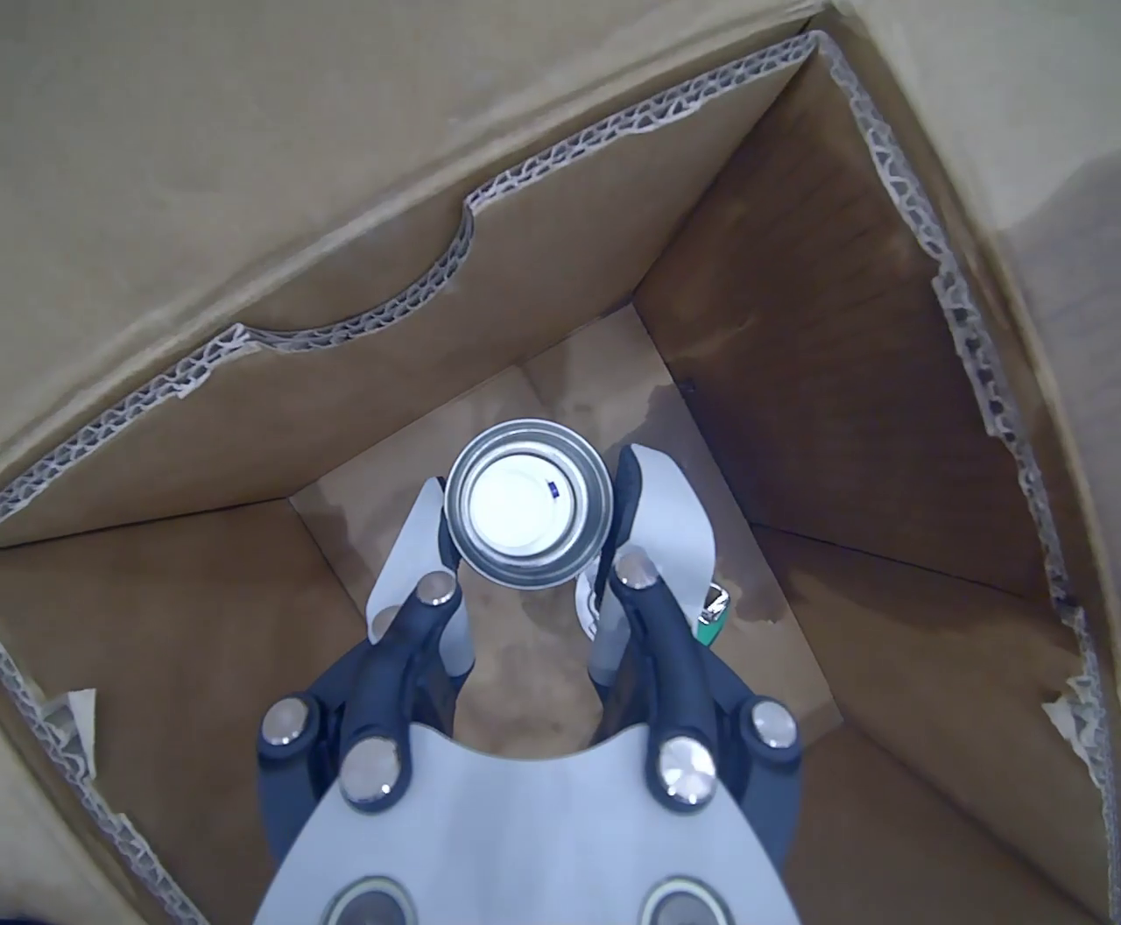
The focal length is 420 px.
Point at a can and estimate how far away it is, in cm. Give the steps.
Position in the image: (527, 492)
Edges: (528, 419), (528, 589)
Size in pixels = 589 − 419 = 170 px
Real size ≈ 4.2 cm
Depth = focal length × real size / size in pixels = 420 × 4.2 / 170 = 10.4 cm
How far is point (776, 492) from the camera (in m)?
0.195
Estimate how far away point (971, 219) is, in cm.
7.9
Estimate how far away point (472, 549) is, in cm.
10.1
